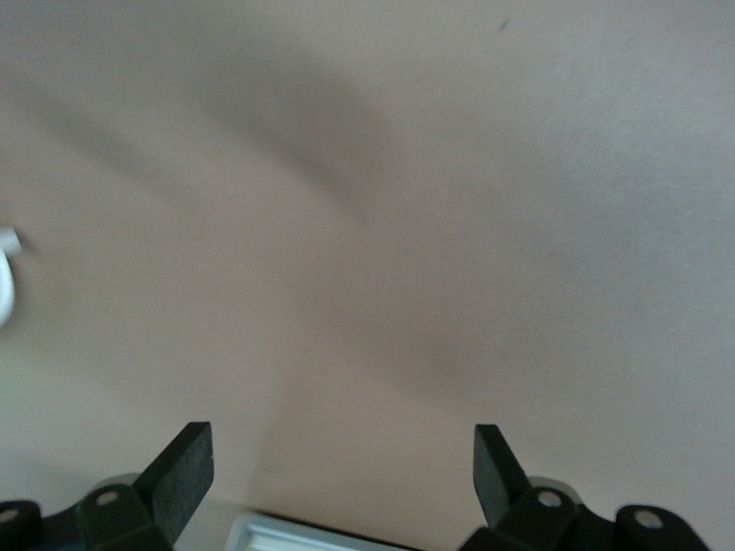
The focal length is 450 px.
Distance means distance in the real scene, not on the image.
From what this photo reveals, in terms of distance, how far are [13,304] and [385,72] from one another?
0.305 metres

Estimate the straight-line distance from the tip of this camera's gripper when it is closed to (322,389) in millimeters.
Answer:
173

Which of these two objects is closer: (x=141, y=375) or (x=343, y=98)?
(x=343, y=98)

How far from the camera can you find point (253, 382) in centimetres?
33.8

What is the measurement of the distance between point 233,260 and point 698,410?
1.086 ft

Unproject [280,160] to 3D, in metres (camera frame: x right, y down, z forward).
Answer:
(-0.048, -0.064, 0.236)

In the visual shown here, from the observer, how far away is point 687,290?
255 mm

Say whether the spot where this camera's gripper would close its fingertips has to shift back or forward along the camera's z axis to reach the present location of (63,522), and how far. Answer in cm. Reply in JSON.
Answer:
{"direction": "back", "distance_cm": 6.3}

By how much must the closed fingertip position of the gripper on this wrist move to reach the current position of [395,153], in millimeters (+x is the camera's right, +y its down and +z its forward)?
(23, -127, 63)

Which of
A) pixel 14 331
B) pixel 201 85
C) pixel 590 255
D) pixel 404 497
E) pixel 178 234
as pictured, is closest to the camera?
pixel 201 85

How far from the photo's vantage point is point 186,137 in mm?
234

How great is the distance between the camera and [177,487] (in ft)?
0.406

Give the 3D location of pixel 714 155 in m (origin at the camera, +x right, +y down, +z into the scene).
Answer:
(0.165, -0.060, 0.212)

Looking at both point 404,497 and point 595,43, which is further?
point 404,497

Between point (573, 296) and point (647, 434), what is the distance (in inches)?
5.77

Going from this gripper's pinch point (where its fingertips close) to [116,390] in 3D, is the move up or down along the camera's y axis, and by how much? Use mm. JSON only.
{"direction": "down", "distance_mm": 28}

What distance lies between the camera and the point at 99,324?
1.047 feet

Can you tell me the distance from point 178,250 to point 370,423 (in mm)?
192

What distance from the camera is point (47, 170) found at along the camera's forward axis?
0.253 metres

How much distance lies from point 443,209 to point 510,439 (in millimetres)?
204

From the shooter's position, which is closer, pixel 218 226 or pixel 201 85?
pixel 201 85

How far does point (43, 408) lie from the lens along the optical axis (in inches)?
15.07

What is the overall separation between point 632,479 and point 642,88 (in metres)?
0.308

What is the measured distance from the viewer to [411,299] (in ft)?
0.913

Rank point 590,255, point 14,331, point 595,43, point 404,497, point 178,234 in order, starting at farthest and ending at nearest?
point 404,497
point 14,331
point 178,234
point 590,255
point 595,43

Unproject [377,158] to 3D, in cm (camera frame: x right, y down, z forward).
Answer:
(0.3, -6.3, 23.0)

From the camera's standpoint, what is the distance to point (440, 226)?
0.248m
